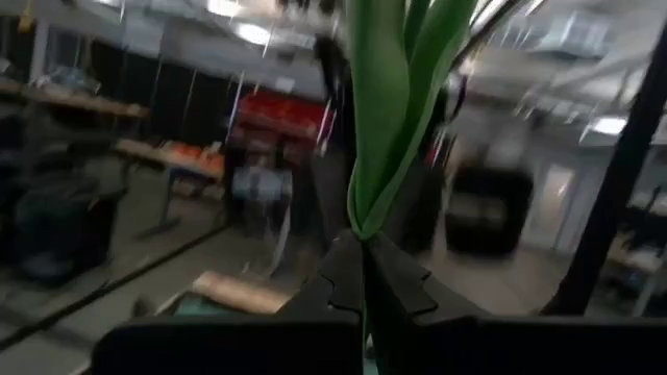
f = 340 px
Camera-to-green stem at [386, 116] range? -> 0.10 meters
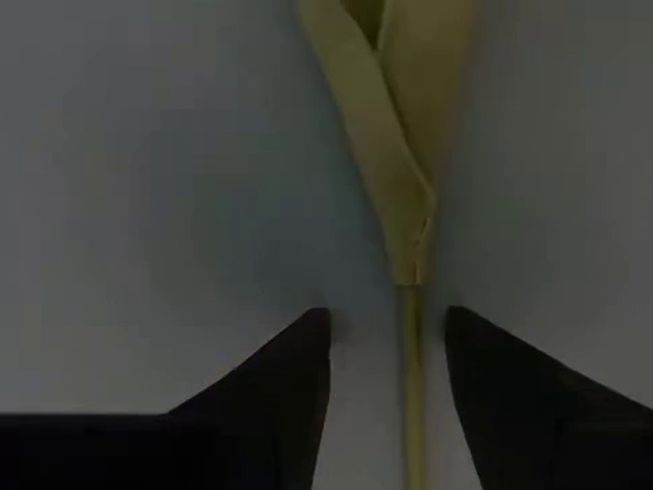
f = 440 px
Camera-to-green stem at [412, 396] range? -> 0.11 meters
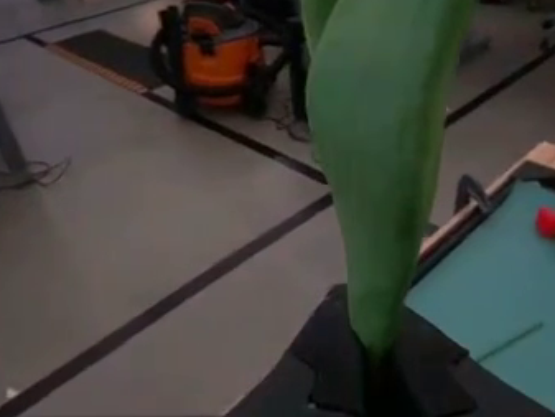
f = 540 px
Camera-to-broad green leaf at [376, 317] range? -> 0.09 meters
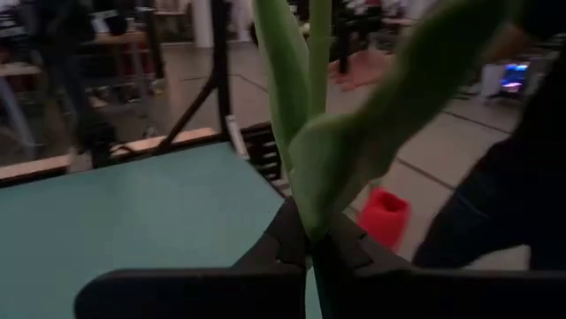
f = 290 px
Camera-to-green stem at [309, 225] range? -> 0.08 meters
